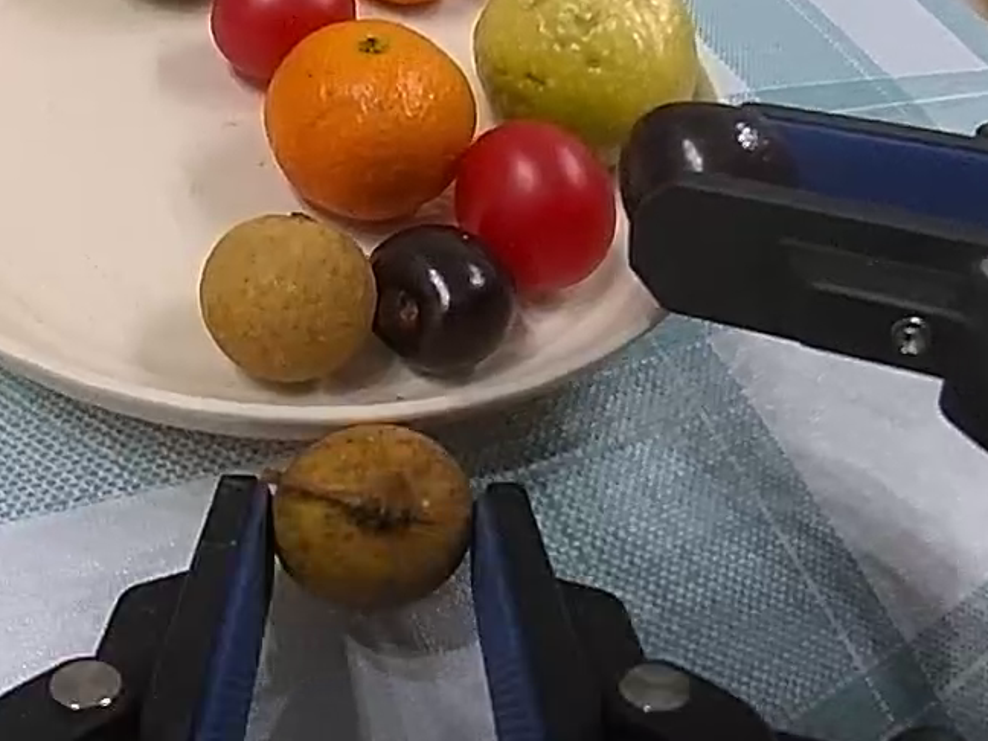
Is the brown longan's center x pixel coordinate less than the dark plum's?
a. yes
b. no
a

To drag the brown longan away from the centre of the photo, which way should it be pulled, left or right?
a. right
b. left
b

